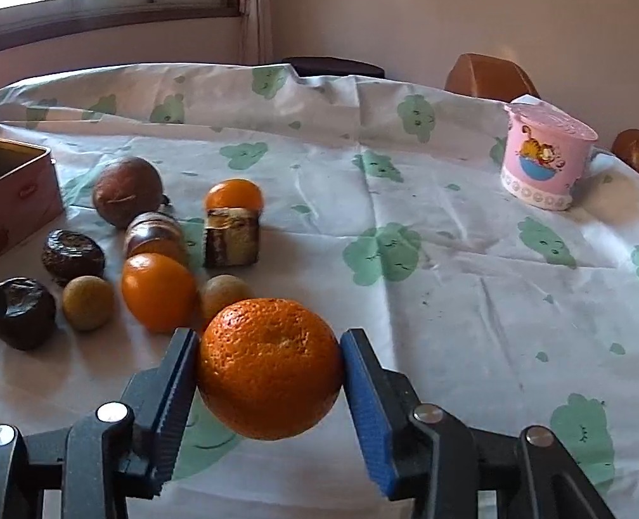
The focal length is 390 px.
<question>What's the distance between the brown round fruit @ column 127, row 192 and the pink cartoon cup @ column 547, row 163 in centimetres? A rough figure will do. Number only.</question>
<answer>35</answer>
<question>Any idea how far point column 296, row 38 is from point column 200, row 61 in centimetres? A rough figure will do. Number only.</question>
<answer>75</answer>
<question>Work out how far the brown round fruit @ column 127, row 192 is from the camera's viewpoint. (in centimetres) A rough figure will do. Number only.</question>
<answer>21</answer>
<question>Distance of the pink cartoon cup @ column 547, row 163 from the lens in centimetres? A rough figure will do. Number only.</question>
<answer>31</answer>
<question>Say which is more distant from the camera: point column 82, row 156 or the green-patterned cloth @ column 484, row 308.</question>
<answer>point column 82, row 156</answer>
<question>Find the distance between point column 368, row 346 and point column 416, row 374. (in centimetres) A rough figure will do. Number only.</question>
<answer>7</answer>
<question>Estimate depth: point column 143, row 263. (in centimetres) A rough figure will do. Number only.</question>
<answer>16</answer>
